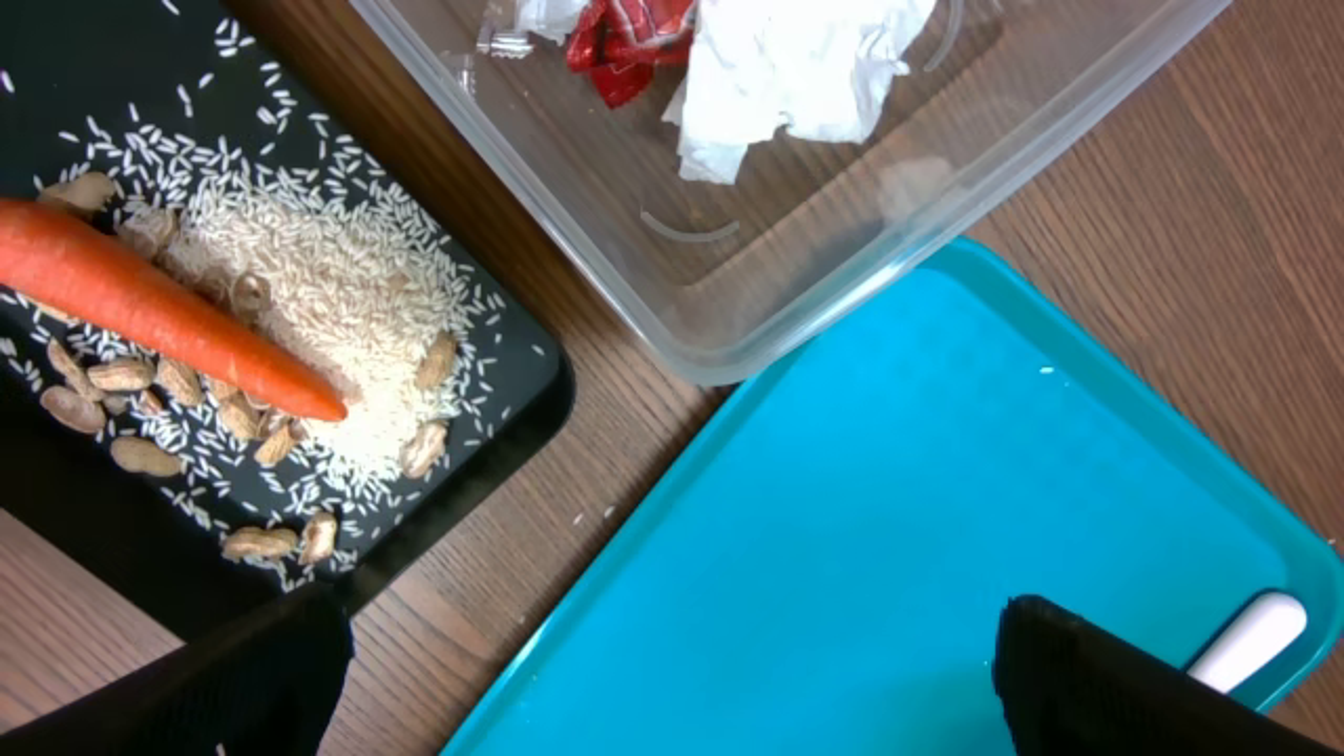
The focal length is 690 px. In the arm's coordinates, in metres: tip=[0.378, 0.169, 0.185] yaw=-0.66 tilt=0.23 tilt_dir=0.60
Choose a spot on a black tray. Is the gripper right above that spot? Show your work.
Black tray: at (141, 49)
Where the gripper would land: (640, 350)
Gap right in the picture: about -0.176 m
Gap up in the picture: about 0.111 m
Picture right, in the arm's axes = (cos(yaw), sin(yaw)) = (cos(-0.66), sin(-0.66)) = (0.790, -0.613)
Picture up, in the arm's axes = (-sin(yaw), cos(yaw)) = (0.613, 0.790)
Move = gap right * picture right + gap up * picture up = -0.176 * (0.790, -0.613) + 0.111 * (0.613, 0.790) = (-0.071, 0.196) m
Target = tip + move = (0.378, 0.169) + (-0.071, 0.196) = (0.307, 0.365) m
Distance to move = sqrt((-0.071)^2 + 0.196^2) = 0.208 m
Lined up (within 0.02 m)? 0.208 >= 0.02, so no
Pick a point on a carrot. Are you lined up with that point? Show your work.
Carrot: at (68, 263)
Where the gripper would land: (640, 350)
Gap right in the picture: about -0.193 m
Gap up in the picture: about 0.038 m
Picture right, in the arm's axes = (cos(yaw), sin(yaw)) = (cos(-0.66), sin(-0.66)) = (0.790, -0.613)
Picture up, in the arm's axes = (-sin(yaw), cos(yaw)) = (0.613, 0.790)
Move = gap right * picture right + gap up * picture up = -0.193 * (0.790, -0.613) + 0.038 * (0.613, 0.790) = (-0.129, 0.148) m
Target = tip + move = (0.378, 0.169) + (-0.129, 0.148) = (0.249, 0.317) m
Distance to move = sqrt((-0.129)^2 + 0.148^2) = 0.196 m
Lined up (within 0.02 m)? 0.196 >= 0.02, so no
